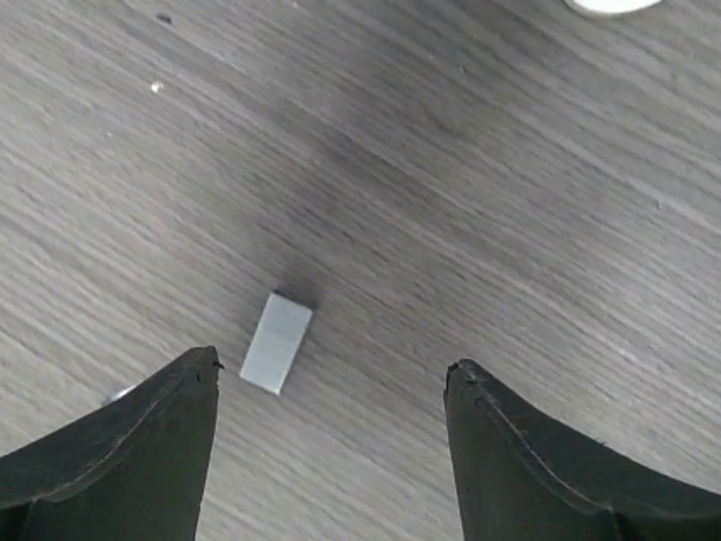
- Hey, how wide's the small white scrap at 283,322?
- 1.2 cm
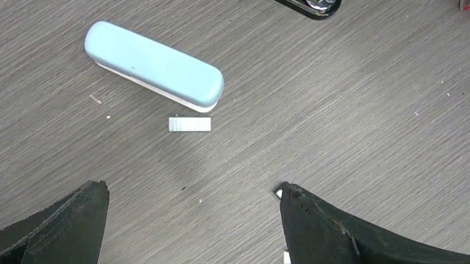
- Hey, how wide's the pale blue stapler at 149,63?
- 3.1 cm
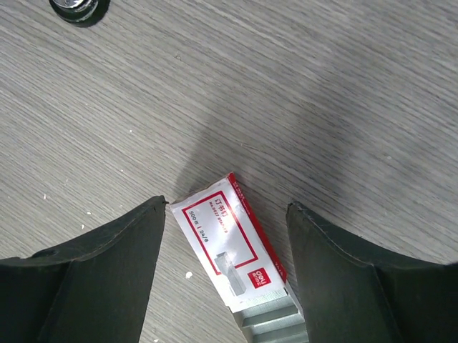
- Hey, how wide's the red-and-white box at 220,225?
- 4.0 cm
